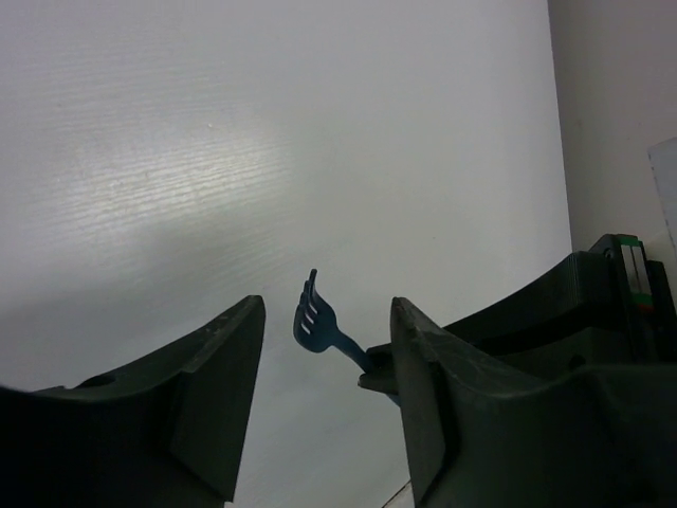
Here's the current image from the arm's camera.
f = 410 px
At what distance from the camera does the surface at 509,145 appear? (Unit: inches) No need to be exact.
about 20 in
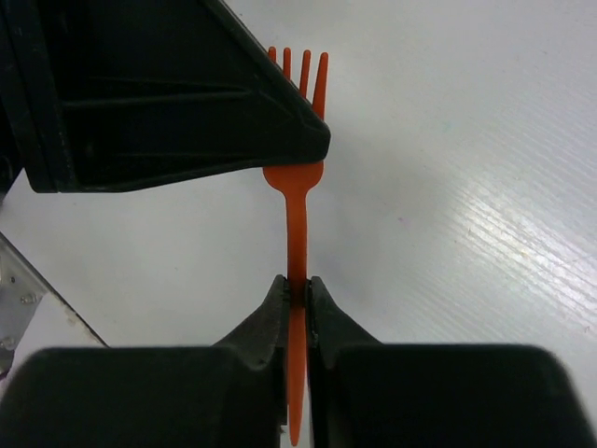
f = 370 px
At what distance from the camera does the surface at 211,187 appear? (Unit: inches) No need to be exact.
about 12 in
